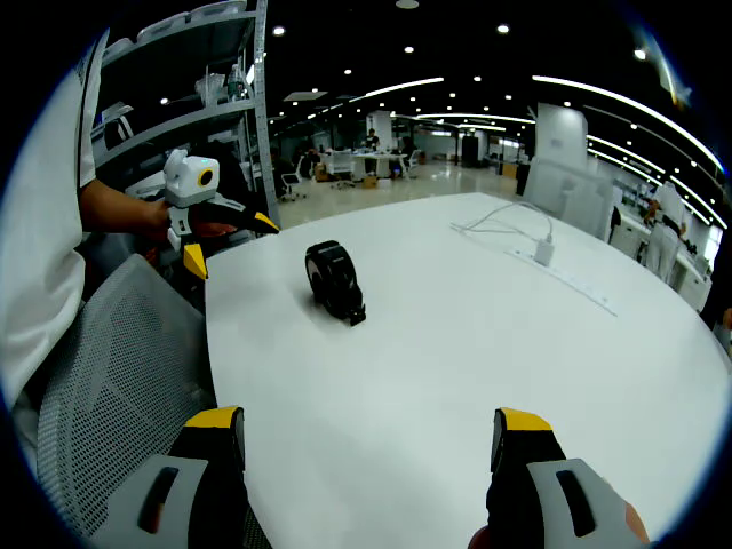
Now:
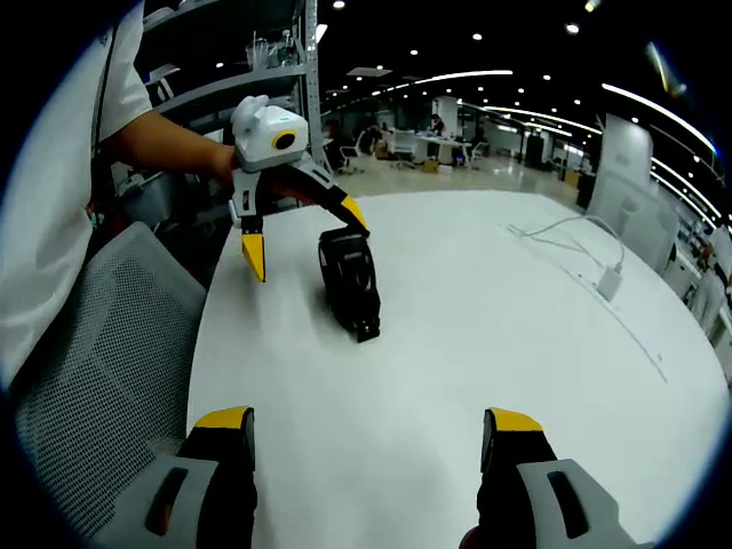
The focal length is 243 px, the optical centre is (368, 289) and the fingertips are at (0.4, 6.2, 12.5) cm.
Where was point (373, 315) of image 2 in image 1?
[358, 305]
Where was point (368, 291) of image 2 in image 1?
[352, 287]
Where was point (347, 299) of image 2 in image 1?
[337, 292]
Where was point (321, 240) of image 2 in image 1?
[309, 253]
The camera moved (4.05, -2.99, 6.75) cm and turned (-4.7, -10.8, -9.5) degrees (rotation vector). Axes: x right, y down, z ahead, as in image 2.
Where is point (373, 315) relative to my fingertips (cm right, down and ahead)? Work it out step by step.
In image 1: (358, 305)
Lens distortion: small
With the camera's turn undone = (358, 305) rotated by (4.7, 10.8, 9.5) degrees = (403, 287)
Disparity in x = 403 − 373 = 30 px
Pixels from centre = 403 − 368 = 35 px
Depth = (focal length × move right − pixels from centre × move ahead) ÷ disparity = (243 × 4.05 − 35 × 6.75) ÷ 30 = (984.15 − 236.25) ÷ 30 = 747.9 ÷ 30 = 24.9 cm
Right of the camera = (x − centre x) × depth ÷ focal length = (373 − 368) × 24.9 ÷ 243 = 0.5 cm
Down from the camera = (y − centre y) × depth ÷ focal length = (315 − 289) × 24.9 ÷ 243 = 2.7 cm
From the fingertips = (right, down, depth) − fingertips = (0.5, 2.7, 24.9) − (0.4, 6.2, 12.5) = (0.1, -3.5, 12.4) cm
Would the fingertips close on that exact spot? no
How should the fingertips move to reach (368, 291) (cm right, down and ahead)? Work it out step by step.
In image 1: (352, 287)
Lens distortion: small
With the camera's turn undone = (352, 287) rotated by (4.7, 10.8, 9.5) degrees = (400, 268)
Disparity in x = 400 − 368 = 32 px
Pixels from centre = 400 − 368 = 32 px
Depth = (focal length × move right − pixels from centre × move ahead) ÷ disparity = (243 × 4.05 − 32 × 6.75) ÷ 32 = (984.15 − 216) ÷ 32 = 768.15 ÷ 32 = 24.0 cm
Right of the camera = (x − centre x) × depth ÷ focal length = (368 − 368) × 24.0 ÷ 243 = 0.0 cm
Down from the camera = (y − centre y) × depth ÷ focal length = (291 − 289) × 24.0 ÷ 243 = 0.2 cm
From the fingertips = (right, down, depth) − fingertips = (0.0, 0.2, 24.0) − (0.4, 6.2, 12.5) = (-0.4, -6.0, 11.5) cm
Would the fingertips close on that exact spot? no
